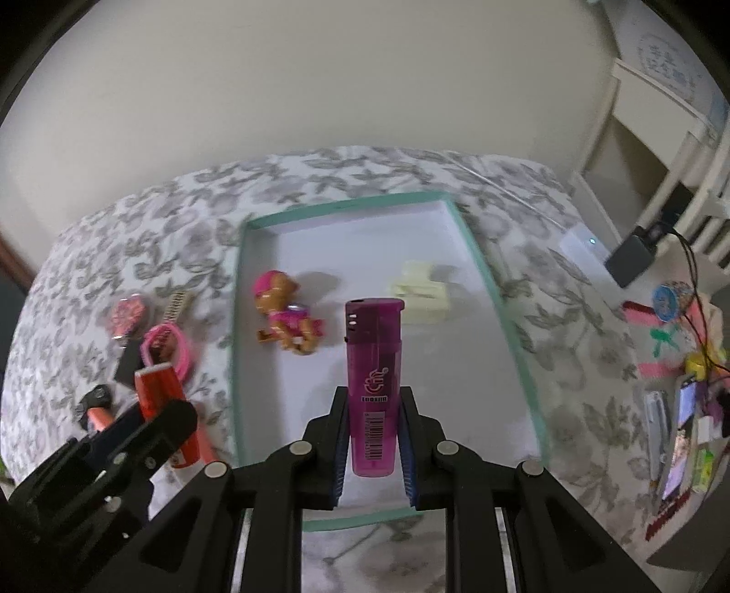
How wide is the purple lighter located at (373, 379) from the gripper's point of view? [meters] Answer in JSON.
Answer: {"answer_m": 0.019}
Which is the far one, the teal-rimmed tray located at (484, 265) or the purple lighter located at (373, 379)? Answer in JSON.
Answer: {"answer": "teal-rimmed tray"}
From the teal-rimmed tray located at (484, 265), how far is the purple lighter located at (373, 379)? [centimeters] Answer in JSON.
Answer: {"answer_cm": 18.9}
